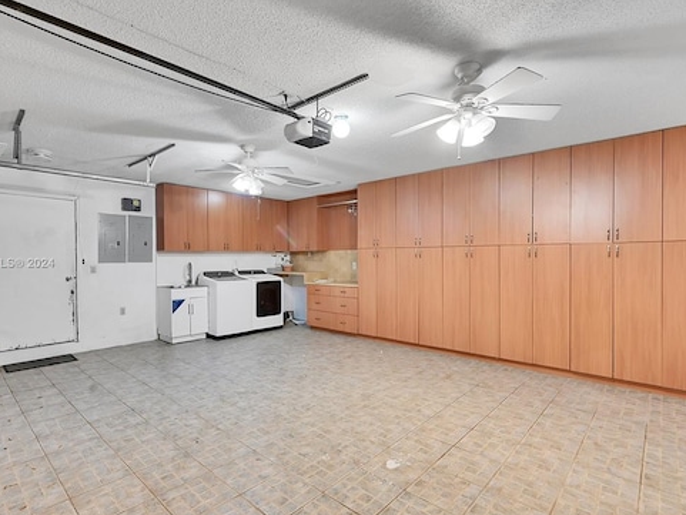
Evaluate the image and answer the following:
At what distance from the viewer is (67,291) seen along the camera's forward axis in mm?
4875

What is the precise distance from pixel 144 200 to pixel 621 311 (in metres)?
6.57

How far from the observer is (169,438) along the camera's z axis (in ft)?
8.51

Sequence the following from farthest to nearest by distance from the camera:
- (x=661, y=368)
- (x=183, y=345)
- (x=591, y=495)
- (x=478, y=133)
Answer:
(x=183, y=345)
(x=661, y=368)
(x=478, y=133)
(x=591, y=495)

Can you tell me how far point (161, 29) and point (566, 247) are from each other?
4.29 m

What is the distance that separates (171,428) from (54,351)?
3.26m

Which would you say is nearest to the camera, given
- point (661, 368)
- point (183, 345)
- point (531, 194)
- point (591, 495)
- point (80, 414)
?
point (591, 495)

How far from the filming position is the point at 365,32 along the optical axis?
6.33 feet

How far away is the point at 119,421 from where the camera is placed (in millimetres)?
2854

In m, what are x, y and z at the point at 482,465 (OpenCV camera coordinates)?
(0.89, 1.35, 2.33)

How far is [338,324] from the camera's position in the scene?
637cm

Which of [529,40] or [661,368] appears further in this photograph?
[661,368]

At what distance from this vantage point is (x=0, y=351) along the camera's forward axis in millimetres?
4296

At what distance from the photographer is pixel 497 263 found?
4.64m

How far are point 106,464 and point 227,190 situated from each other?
4.81 m

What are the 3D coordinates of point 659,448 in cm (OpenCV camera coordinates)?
(220, 134, 257)

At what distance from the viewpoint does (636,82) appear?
261 centimetres

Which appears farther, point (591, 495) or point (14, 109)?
point (14, 109)

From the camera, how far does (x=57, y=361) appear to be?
4.47 meters

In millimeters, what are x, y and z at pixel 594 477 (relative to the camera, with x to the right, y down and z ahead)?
(1522, 1340, 2225)

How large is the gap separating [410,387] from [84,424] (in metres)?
2.94

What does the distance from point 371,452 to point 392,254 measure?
3557 millimetres
